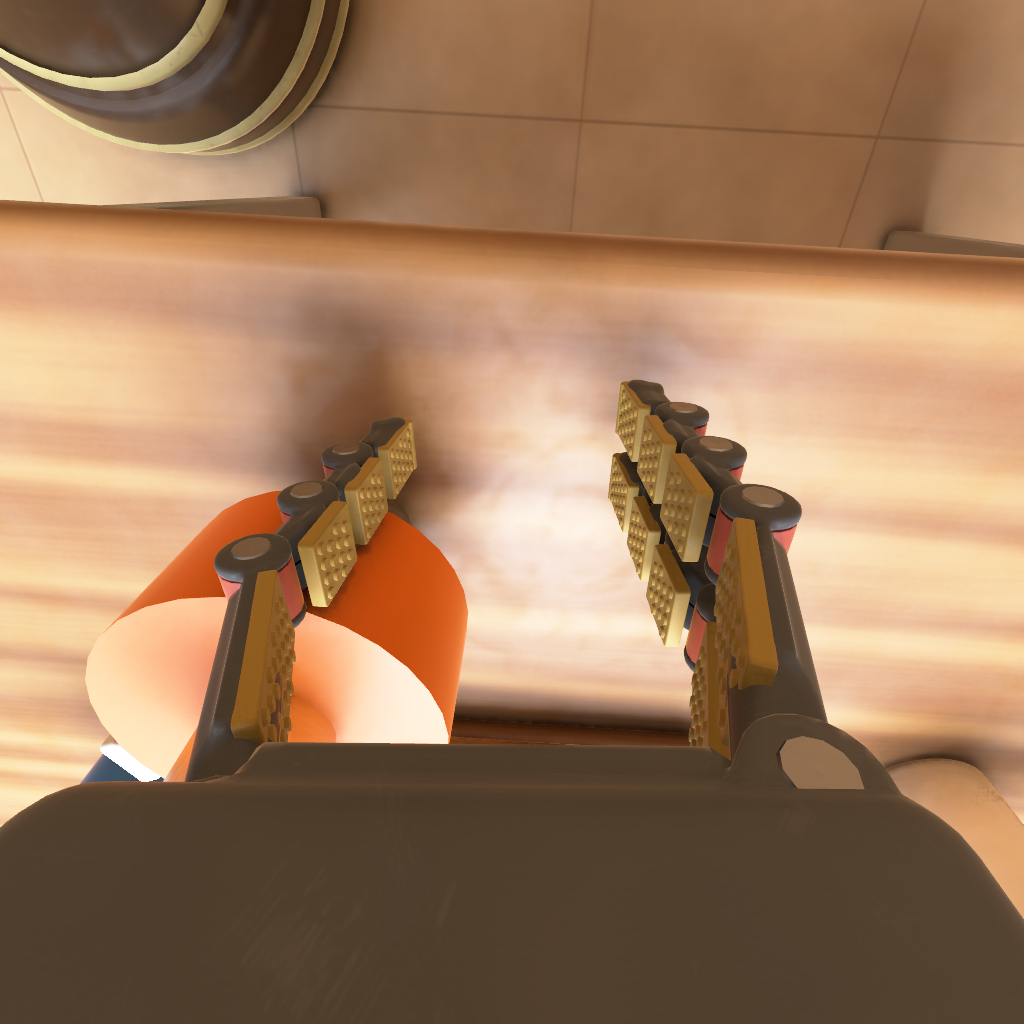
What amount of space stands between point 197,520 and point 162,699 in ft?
0.389

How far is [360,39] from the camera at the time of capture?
0.750 m

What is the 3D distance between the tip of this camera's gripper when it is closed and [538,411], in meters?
0.044

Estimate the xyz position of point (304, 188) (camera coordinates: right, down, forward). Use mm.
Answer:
(-343, -535, 853)

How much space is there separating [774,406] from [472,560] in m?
0.143

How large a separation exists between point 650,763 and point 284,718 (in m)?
0.065

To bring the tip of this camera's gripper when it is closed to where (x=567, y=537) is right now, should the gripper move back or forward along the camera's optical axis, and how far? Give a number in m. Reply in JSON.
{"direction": "forward", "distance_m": 0.067}

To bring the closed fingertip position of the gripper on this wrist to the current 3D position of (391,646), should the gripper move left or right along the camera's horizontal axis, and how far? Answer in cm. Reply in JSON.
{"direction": "left", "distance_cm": 2.8}

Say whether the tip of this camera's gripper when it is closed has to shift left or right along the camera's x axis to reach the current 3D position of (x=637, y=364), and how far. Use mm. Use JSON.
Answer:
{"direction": "right", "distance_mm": 48}

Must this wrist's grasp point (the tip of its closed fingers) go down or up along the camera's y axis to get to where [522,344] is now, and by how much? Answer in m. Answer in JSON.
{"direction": "up", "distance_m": 0.046}

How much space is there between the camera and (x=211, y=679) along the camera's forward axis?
0.282ft

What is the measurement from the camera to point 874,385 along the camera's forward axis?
0.192m

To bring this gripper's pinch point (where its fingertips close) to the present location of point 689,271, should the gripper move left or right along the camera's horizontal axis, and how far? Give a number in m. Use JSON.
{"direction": "right", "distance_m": 0.062}

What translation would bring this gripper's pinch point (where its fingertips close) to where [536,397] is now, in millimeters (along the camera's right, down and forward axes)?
(11, -28, 32)

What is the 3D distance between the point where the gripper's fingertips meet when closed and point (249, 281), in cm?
11.2

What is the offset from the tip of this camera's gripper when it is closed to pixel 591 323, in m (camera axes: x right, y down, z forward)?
(0.030, -0.051, 0.016)

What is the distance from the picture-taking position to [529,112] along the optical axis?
2.585ft

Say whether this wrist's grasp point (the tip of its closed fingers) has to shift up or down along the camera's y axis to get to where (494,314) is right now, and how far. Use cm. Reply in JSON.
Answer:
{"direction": "up", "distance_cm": 5.5}

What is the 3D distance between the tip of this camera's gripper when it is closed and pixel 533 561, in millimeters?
85

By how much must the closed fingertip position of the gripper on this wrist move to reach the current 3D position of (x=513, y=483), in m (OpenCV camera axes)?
(0.002, 0.004, 0.053)
